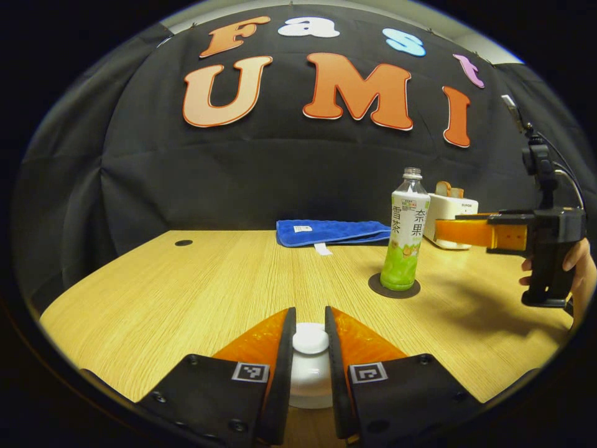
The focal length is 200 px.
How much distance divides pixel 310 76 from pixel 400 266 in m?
0.658

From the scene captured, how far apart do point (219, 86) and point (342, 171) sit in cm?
53.8

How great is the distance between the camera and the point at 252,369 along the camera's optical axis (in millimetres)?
62

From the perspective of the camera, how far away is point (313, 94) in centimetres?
49.9

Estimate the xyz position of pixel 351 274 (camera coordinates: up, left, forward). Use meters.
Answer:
(-0.115, -0.106, 0.381)

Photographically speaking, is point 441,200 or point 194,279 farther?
point 441,200

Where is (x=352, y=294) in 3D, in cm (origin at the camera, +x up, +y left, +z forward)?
(-13.4, -9.0, 30.8)

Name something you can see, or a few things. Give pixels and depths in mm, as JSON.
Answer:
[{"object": "wooden table", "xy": [189, 292], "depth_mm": 291}, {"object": "folded blue towel", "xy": [333, 231], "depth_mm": 572}, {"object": "white teacup lid", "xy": [310, 339], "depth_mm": 99}, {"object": "bottle", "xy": [405, 239], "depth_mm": 274}, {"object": "coaster", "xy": [377, 287], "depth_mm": 318}]

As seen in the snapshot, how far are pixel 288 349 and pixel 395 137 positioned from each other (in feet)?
2.151

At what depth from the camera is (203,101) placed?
490 millimetres

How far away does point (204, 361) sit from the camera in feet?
0.203

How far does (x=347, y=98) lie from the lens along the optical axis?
0.491m

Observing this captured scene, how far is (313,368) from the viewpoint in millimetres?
79

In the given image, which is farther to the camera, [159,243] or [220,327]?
[159,243]

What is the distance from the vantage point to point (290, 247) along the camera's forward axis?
545 millimetres

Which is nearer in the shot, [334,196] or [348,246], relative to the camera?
[348,246]

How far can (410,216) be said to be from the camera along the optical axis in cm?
25.8

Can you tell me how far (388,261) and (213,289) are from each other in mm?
311
